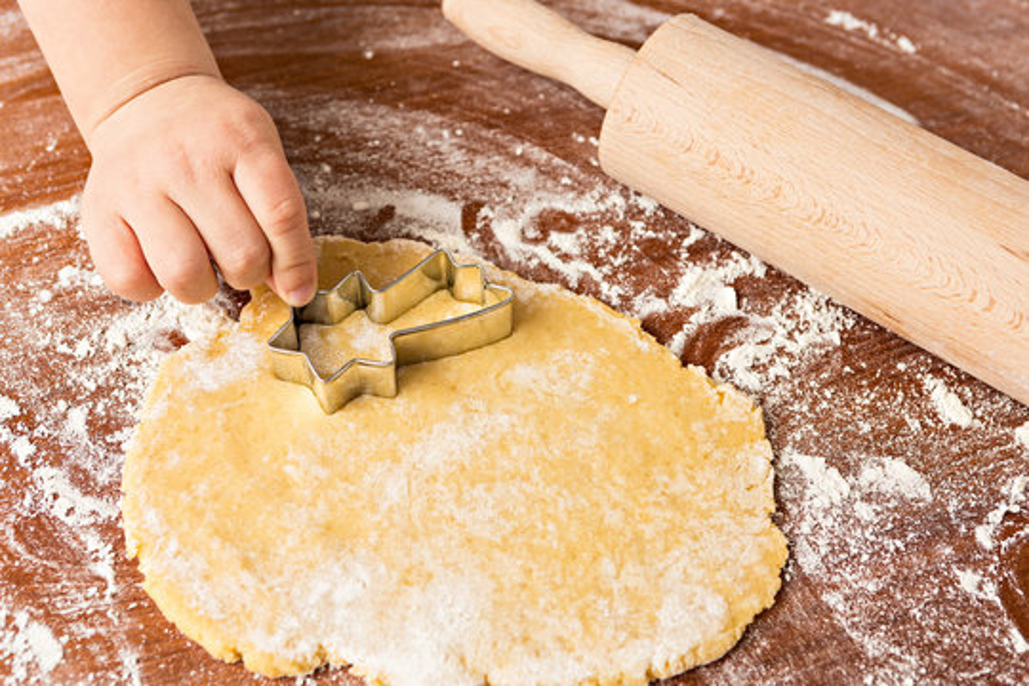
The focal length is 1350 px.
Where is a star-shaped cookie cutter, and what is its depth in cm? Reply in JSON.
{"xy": [399, 340], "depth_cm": 37.3}
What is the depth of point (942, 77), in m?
0.476
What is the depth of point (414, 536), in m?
0.351
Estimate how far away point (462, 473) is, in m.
0.361
